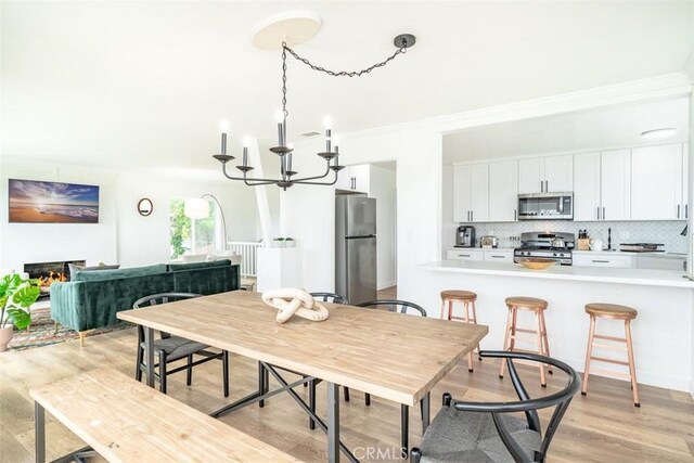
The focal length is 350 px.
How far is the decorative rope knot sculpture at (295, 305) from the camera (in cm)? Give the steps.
Opposite edges: (261, 294), (328, 315)
Actual size ≈ 38.8 cm
Size in pixels = √((328 - 261)² + (315 - 294)²) = 70 px
Depth = focal length · actual size / size in pixels = 350 · 38.8 / 70 = 194.0 cm
